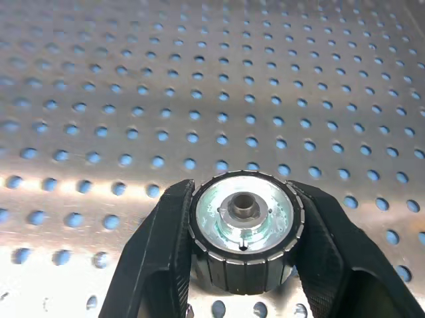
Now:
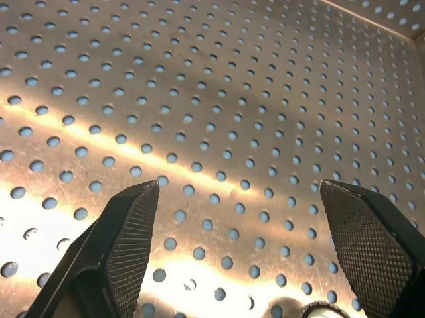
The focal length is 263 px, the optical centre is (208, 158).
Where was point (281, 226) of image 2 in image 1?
hidden
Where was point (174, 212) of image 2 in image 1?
hidden
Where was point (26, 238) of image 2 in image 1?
out of view
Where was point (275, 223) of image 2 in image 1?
hidden
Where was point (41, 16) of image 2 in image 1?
out of view
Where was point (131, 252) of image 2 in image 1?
on the gripper
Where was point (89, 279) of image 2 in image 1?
on the gripper
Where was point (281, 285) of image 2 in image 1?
out of view
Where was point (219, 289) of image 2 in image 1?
out of view
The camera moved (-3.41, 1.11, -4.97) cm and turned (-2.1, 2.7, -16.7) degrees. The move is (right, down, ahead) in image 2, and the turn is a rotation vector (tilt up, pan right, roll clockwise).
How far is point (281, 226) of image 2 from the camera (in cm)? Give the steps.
Match in image 1: hidden, so can't triangulate
Depth by eye ~ 18.3 cm
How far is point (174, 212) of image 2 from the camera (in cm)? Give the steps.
Match in image 1: hidden, so can't triangulate
Depth by eye ~ 16.7 cm
